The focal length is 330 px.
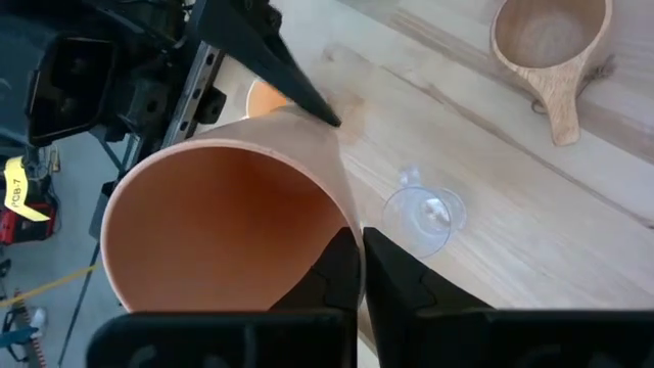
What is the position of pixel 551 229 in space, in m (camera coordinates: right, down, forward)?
(0.226, 0.043, 0.334)

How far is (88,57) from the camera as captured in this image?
14.7 centimetres

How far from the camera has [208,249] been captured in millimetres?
140

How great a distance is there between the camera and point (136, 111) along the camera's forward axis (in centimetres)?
16.9

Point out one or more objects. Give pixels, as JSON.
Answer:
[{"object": "tiny clear cup", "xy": [424, 217]}]

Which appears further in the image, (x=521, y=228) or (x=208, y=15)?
(x=521, y=228)

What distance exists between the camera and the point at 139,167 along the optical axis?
94 mm

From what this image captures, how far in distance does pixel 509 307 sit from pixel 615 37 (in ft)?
0.93

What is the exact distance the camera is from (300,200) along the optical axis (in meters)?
0.19

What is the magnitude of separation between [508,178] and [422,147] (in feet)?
0.34

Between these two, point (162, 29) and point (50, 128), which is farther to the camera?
point (162, 29)

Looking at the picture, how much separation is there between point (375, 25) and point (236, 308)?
41.8cm

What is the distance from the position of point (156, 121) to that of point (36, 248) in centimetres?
501.3

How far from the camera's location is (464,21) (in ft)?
1.23

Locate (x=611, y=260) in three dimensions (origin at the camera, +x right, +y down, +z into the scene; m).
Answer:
(0.265, 0.069, 0.308)

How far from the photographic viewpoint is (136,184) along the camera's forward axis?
9.7 cm

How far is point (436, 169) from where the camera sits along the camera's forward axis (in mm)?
399
